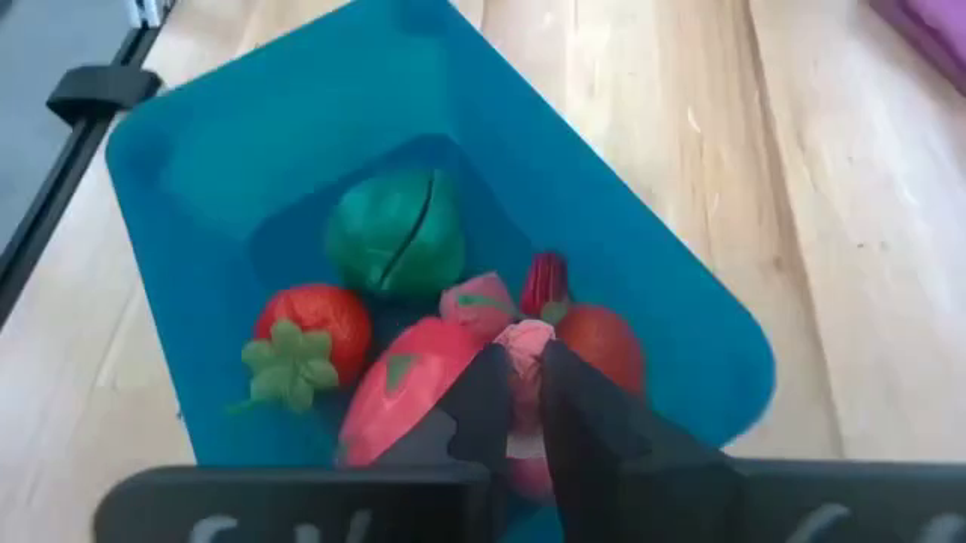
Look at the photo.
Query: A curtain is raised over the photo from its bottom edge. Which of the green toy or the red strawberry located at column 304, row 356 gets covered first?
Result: the red strawberry
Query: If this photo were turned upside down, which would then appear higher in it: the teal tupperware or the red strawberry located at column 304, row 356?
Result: the red strawberry
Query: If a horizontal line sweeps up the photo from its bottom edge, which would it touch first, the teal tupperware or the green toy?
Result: the green toy
